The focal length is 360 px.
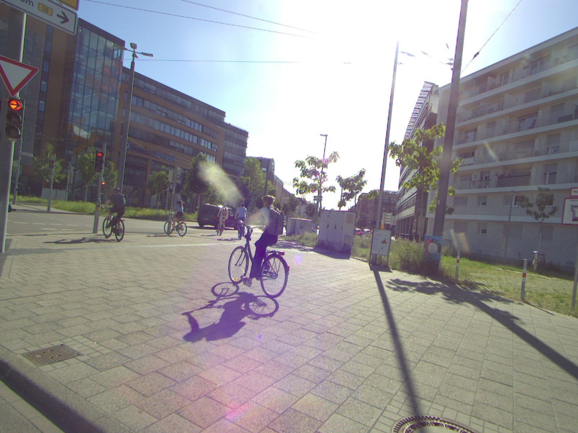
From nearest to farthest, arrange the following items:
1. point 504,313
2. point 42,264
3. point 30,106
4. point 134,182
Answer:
point 504,313 < point 42,264 < point 30,106 < point 134,182

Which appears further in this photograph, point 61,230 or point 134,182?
point 134,182

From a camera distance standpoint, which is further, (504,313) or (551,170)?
(551,170)

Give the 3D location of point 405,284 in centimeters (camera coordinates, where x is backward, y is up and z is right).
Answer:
(-902, -167, 299)

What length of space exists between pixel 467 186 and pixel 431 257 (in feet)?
115

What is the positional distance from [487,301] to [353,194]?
80.3ft

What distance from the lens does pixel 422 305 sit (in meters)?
6.65

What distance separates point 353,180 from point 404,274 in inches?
871

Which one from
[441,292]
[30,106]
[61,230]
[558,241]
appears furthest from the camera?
[30,106]

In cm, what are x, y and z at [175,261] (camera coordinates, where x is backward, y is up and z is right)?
(-904, -109, -285)

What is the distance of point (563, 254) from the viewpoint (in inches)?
1250

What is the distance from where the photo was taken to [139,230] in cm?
1942

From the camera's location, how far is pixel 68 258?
7951 millimetres

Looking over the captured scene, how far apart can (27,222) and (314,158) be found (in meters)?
15.5

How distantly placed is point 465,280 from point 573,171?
30.1 meters

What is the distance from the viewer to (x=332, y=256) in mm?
14643

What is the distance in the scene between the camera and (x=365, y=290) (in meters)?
7.60

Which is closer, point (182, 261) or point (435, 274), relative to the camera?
point (182, 261)

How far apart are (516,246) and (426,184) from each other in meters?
26.7

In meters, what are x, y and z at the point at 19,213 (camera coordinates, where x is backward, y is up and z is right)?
(-19.72, 0.15, -14.54)

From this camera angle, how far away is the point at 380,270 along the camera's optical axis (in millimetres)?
11440

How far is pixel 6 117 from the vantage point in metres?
54.0

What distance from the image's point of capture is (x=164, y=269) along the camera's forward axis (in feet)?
25.4
